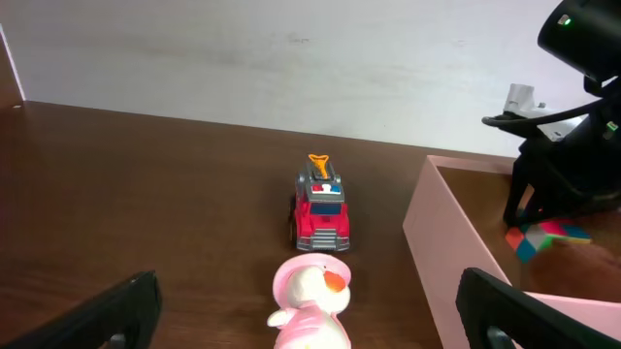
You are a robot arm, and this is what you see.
- As a shutter curtain closes across the frame starting from the right, which is hidden last, the pale toy or the multicolour cube at (x=529, y=237)?
= the pale toy
- If the photo is revealed on screen with a downward wipe, which of the toy truck or the brown plush animal shows up first?
= the toy truck
- The multicolour cube at (x=529, y=237) gets reached by a sideways scan starting at the image centre if the scan goes which way, right or left?
= right
- If the photo is revealed on screen with a downward wipe, which of the toy truck or the pale toy shows up first?
= the toy truck
- Which side, right or left, should the arm veer to avoid clipping the brown plush animal?
= left
- Would moving the toy truck a bit to the right, as the camera sees it, bring it sideways closer to the brown plush animal?
= yes
